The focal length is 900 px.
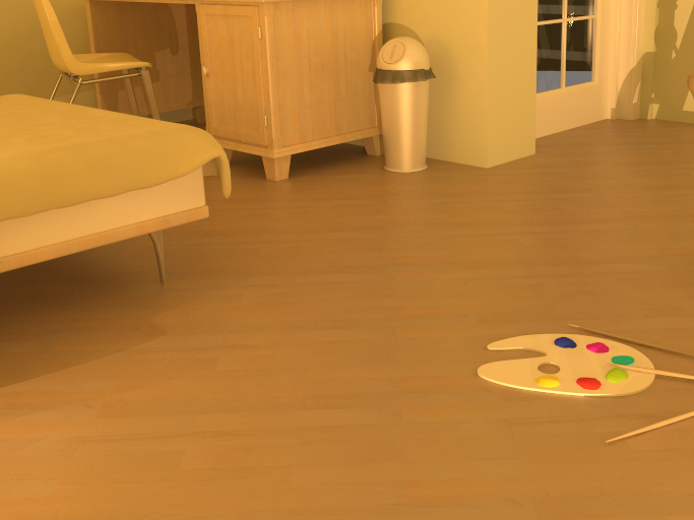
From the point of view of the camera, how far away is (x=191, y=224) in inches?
120

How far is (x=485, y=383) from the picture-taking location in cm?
187

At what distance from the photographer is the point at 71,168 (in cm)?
217

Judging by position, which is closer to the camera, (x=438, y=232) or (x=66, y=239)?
(x=66, y=239)

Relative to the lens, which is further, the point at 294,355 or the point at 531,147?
the point at 531,147

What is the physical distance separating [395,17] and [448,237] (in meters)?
1.40

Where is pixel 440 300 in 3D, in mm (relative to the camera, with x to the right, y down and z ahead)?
(241, 103, 2313)

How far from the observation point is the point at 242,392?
1.89m

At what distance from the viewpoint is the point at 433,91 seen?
376 cm

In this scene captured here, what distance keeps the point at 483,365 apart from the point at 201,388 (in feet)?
1.95

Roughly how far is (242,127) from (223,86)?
0.19 metres

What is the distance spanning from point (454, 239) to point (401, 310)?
591mm

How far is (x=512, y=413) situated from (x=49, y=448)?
866 mm

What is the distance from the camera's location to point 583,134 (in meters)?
4.23

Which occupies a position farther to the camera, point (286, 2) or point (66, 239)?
point (286, 2)

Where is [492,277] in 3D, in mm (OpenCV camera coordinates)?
(397, 49, 2449)

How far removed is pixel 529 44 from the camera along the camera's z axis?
3.69m

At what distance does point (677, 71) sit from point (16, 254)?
3.43m

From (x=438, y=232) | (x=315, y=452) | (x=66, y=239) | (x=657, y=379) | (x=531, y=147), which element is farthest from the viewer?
(x=531, y=147)

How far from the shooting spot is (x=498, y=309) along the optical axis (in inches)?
88.1

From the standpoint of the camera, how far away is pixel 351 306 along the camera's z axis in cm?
230

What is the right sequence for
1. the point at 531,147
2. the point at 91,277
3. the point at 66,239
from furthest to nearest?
the point at 531,147
the point at 91,277
the point at 66,239

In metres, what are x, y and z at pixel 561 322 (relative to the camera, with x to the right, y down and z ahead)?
(0.51, 0.15, 2.14)
